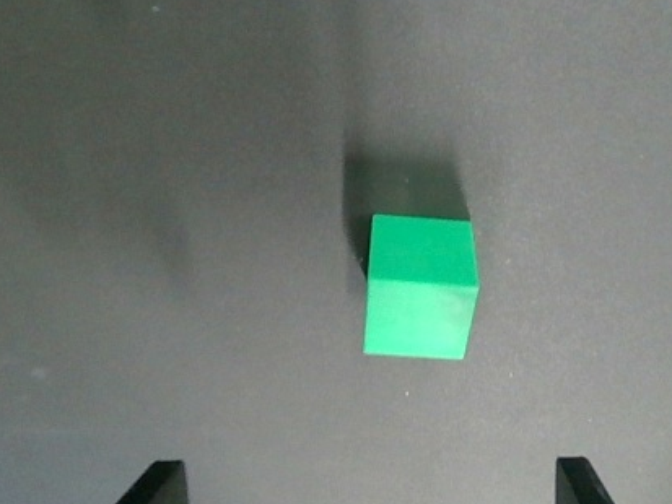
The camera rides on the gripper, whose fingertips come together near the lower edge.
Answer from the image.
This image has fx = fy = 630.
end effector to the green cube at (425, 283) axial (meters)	0.037
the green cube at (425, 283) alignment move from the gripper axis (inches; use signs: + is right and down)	0.6, -2.1
